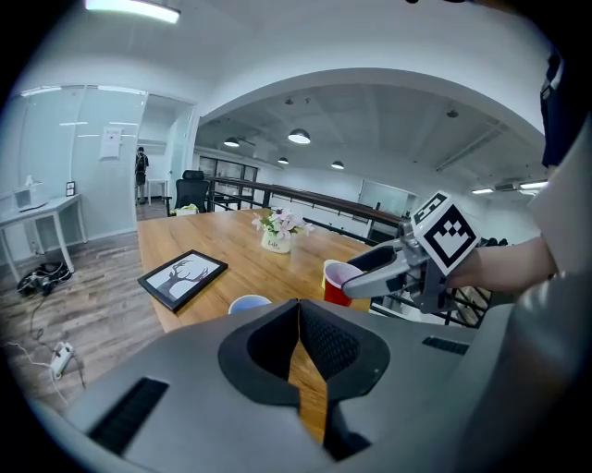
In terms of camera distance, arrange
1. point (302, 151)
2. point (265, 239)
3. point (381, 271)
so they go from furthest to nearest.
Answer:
point (302, 151)
point (265, 239)
point (381, 271)

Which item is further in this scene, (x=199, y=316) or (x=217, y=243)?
(x=217, y=243)

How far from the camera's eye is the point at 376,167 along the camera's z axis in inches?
175.47

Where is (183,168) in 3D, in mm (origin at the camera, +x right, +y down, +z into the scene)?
(-2155, -1239, 2100)

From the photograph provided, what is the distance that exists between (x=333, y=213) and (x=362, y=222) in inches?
46.84

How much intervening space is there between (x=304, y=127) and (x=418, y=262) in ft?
17.11

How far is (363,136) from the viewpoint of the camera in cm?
362.9

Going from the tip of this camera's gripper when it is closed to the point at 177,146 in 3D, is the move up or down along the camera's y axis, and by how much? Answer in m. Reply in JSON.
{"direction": "up", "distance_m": 1.961}

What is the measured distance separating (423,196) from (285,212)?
587.5 centimetres

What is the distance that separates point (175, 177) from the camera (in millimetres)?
2376

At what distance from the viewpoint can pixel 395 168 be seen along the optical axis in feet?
13.52

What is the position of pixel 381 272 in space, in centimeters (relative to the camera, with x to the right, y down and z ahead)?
(10.7, 5.0, 15.7)

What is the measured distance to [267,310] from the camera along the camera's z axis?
0.09m

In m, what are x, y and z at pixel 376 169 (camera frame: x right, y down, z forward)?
(2.960, -2.357, 4.482)

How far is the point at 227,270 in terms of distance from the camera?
1.279 feet

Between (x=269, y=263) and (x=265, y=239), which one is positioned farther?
(x=265, y=239)

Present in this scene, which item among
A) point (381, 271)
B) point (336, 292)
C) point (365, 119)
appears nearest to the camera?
point (381, 271)

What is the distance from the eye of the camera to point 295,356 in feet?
0.68

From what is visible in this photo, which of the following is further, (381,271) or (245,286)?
(245,286)

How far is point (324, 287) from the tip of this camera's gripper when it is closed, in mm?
327

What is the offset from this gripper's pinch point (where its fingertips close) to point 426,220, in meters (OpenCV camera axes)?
(0.142, -0.068, 0.016)

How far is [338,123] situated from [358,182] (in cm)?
234.1

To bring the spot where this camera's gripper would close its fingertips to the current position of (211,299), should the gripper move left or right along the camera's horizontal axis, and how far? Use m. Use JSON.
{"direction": "left", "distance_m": 0.205}

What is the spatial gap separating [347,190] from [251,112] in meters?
4.38

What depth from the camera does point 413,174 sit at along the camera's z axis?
12.638 ft

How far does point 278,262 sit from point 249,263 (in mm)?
105

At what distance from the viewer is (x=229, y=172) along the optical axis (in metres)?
5.71
